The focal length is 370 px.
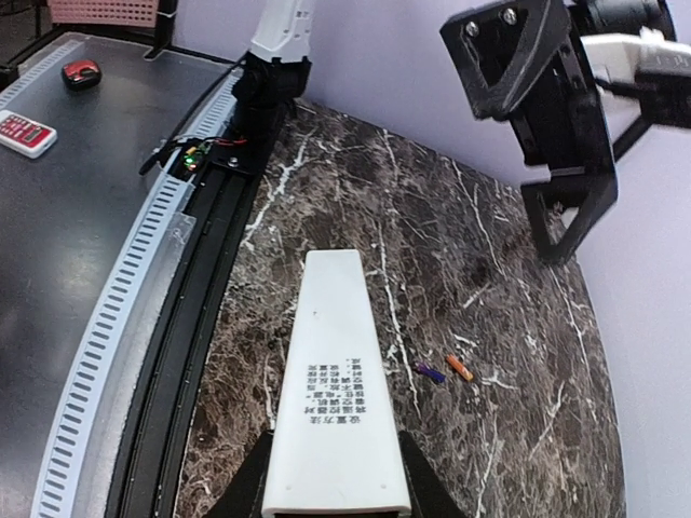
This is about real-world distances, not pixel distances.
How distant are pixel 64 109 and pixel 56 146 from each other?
0.089m

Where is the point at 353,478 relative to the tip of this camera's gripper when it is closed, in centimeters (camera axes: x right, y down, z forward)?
(0.3, -0.8, -2.9)

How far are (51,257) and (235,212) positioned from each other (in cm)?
23.5

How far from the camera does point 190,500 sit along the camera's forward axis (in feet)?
0.857

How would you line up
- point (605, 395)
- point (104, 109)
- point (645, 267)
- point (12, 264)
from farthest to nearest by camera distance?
point (645, 267)
point (605, 395)
point (104, 109)
point (12, 264)

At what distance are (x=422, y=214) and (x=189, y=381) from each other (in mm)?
432

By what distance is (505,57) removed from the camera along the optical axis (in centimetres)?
14.6

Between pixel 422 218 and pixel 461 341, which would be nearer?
pixel 461 341

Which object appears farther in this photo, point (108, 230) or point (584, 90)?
point (108, 230)

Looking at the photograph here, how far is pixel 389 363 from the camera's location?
416mm

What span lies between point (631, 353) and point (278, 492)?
2.572 ft

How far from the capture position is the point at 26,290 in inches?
11.53

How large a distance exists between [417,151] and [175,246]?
1.636 feet

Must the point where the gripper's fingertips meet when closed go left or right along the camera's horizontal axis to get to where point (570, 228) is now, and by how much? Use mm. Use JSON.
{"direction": "right", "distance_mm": 129}

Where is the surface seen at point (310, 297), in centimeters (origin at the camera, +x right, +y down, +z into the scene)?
(-0.9, 1.4, 13.6)

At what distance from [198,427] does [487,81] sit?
1.126 feet

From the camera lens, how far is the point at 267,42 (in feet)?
1.311

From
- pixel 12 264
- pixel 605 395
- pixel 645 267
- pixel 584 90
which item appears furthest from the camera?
pixel 645 267

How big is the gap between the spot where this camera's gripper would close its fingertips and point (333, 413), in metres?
0.020

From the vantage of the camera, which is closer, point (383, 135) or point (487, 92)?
point (487, 92)

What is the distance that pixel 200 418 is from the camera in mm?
308

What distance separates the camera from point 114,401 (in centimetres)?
28.1

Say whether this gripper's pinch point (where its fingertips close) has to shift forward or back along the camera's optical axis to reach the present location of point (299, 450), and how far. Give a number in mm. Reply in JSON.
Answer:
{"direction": "back", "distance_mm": 23}

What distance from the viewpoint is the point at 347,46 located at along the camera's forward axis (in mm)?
610

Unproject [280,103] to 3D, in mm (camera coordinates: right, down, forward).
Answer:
(-78, -223, 493)

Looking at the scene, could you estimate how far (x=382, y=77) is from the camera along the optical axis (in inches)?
25.78

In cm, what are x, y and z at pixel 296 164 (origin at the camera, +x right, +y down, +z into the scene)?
(-5.8, -14.3, 54.4)
